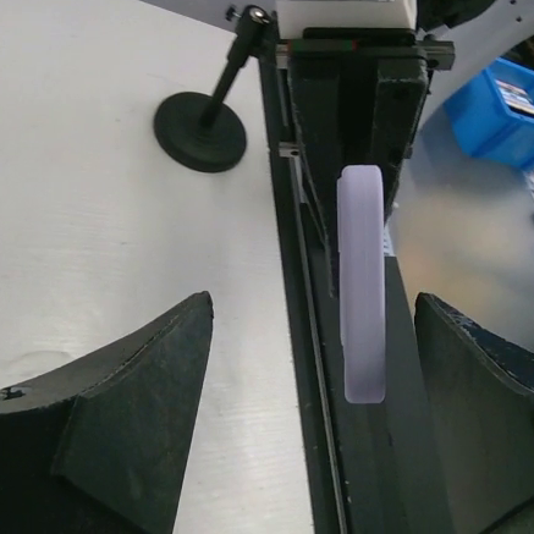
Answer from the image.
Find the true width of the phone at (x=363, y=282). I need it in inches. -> 0.5in.
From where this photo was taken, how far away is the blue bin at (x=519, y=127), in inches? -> 31.5in.
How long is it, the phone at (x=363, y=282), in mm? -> 72mm.
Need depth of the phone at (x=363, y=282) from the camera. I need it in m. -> 0.141m.
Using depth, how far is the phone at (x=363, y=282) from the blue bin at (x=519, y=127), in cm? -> 76.6cm.
